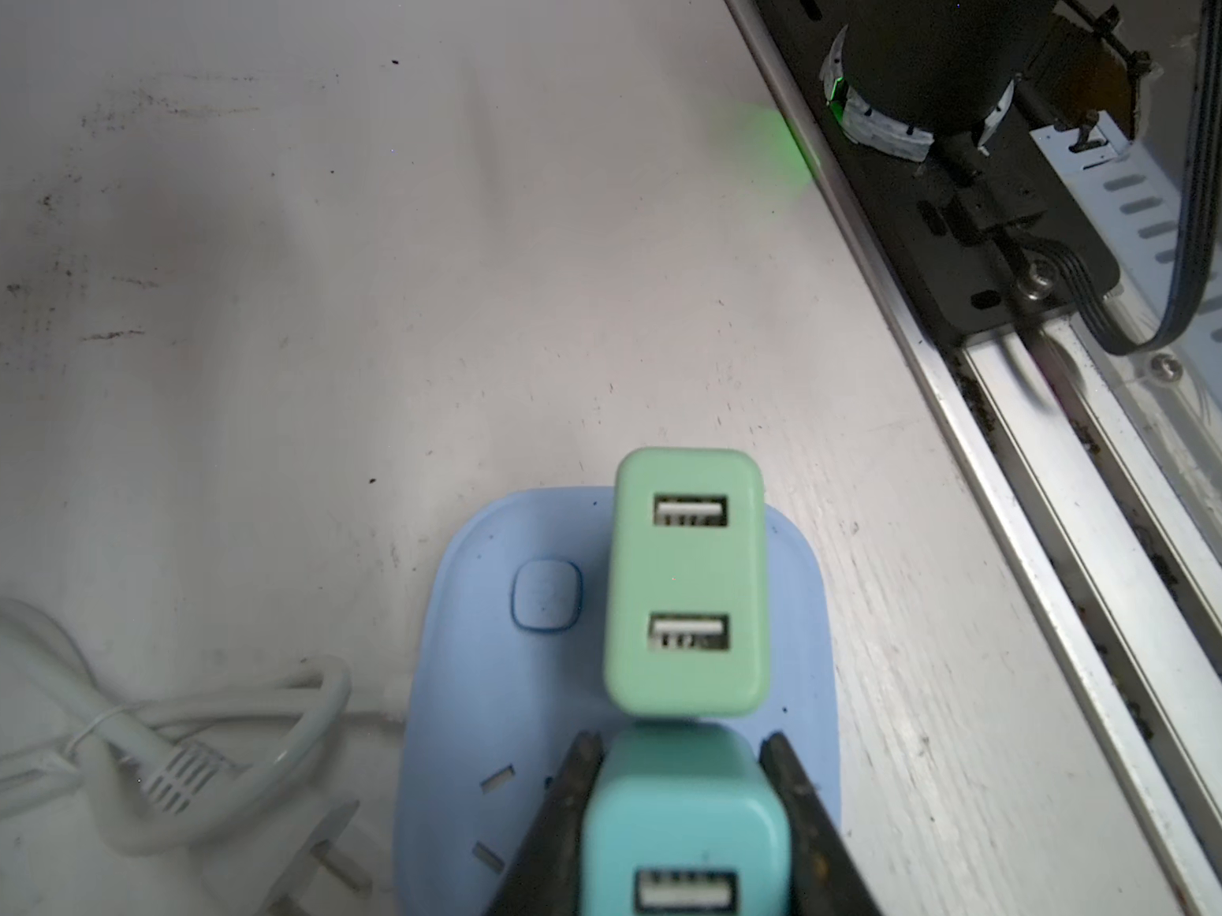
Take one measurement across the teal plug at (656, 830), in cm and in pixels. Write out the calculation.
Physical size ~ 2.6 cm
Edge pixels: (582, 830), (788, 830)
Apparent size = 788 - 582 = 206 px
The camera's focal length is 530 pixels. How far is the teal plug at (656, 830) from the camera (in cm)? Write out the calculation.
Distance from the camera = focal length * physical size / apparent size = 530 * 2.6 / 206 = 6.7 cm
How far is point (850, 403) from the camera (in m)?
0.180
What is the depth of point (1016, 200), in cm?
18.9
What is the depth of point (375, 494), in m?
0.167
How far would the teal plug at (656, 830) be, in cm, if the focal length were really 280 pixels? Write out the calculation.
Distance from the camera = focal length * physical size / apparent size = 280 * 2.6 / 206 = 3.5 cm
